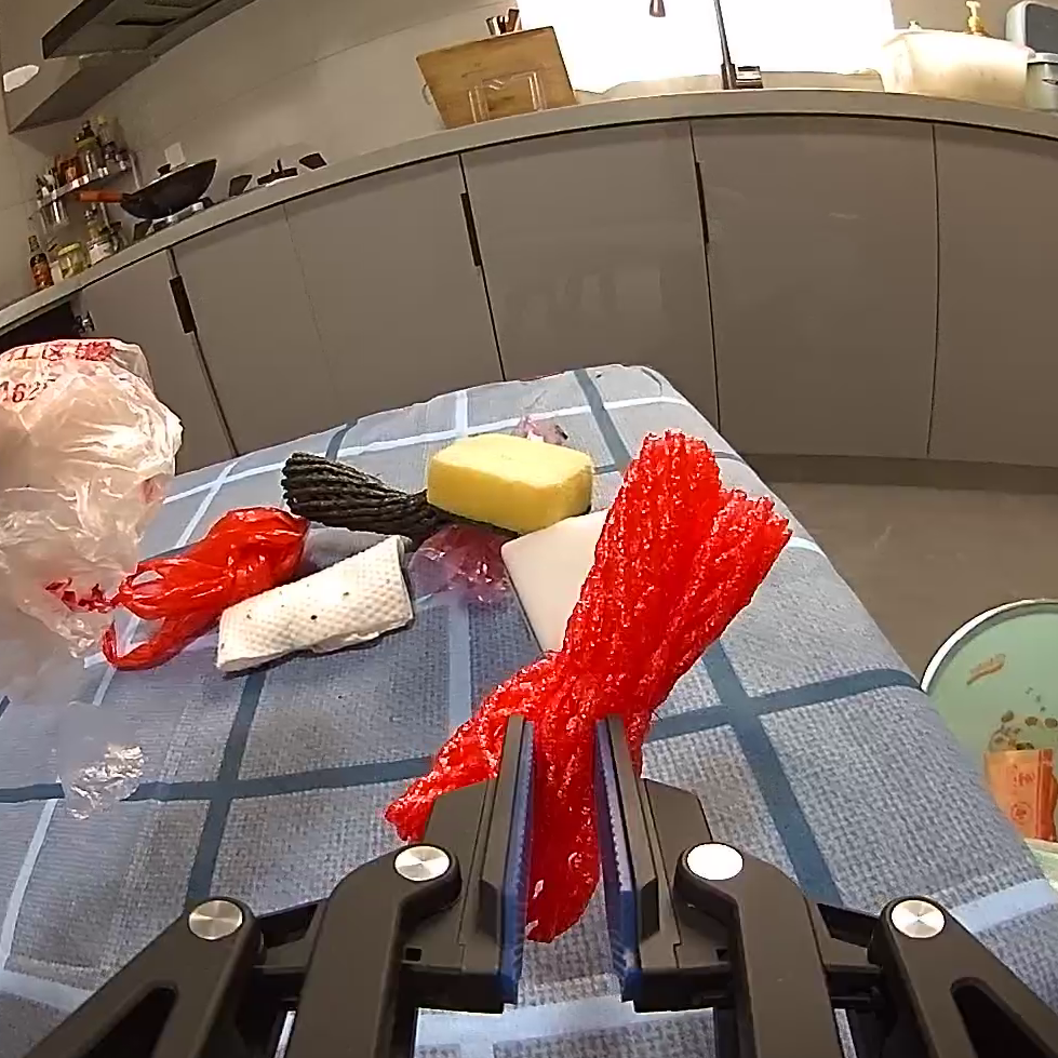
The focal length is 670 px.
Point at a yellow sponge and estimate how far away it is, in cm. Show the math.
Pixel: (514, 483)
Edges: (427, 471), (591, 495)
Size in pixels = sqrt((591 - 427)^2 + (495 - 471)^2) = 166 px
Actual size ≈ 7.7 cm
Distance from the camera = focal length * actual size / size in pixels = 670 * 7.7 / 166 = 31.1 cm
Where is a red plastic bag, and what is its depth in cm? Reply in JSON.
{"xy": [683, 551], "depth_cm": 13.2}
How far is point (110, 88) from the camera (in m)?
1.500
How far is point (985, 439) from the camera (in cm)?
109.4
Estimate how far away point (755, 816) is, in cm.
19.9
